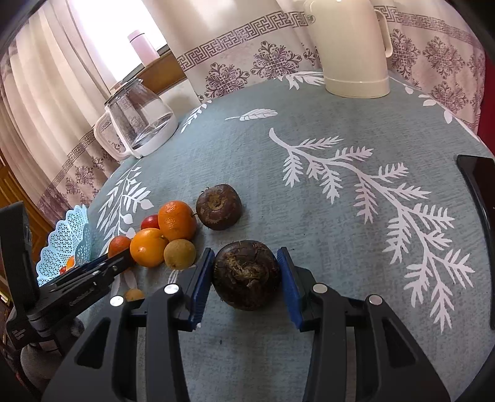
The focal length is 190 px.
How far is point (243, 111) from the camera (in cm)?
32.4
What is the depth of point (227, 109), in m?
0.367
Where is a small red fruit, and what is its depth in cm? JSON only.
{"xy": [150, 221], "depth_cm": 18.7}
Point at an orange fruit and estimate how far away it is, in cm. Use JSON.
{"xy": [176, 215], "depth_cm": 16.1}
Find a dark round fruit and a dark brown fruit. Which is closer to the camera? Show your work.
Dark round fruit: pixel (246, 271), depth ≈ 9.9 cm
Dark brown fruit: pixel (219, 207), depth ≈ 16.0 cm
Depths: 9.9 < 16.0
Closer: dark round fruit
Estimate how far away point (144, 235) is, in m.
0.160
